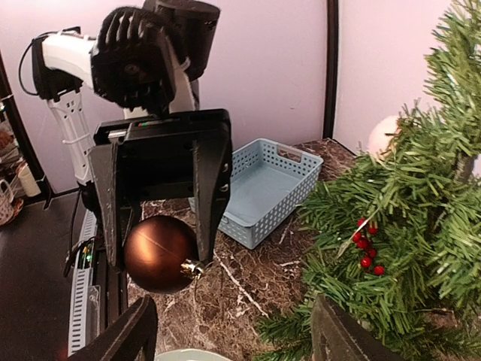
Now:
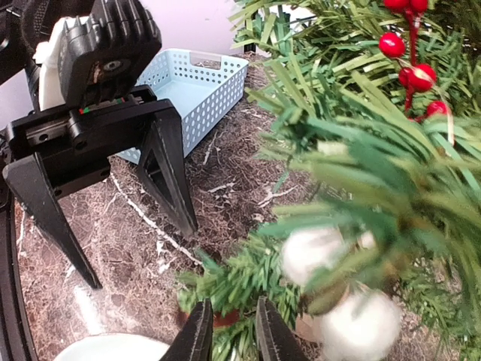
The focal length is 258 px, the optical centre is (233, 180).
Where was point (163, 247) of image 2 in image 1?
[242, 300]
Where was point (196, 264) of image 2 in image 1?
[263, 314]
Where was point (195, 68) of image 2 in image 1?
[281, 158]
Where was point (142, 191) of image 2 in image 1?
[232, 257]
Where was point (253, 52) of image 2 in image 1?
[330, 139]
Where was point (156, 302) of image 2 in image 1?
[230, 335]
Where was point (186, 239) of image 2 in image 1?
[259, 297]
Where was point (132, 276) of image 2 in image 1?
[217, 315]
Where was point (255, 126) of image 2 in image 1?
hidden
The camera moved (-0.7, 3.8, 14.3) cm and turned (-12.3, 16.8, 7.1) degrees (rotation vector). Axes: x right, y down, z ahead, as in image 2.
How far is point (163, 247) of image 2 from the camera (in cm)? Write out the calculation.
In image 1: (242, 300)
Lens distortion: too large to triangulate
Estimated depth ≈ 29.7 cm
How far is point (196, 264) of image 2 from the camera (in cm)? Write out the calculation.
In image 1: (263, 314)
Lens distortion: too large to triangulate
Estimated depth ≈ 28.4 cm
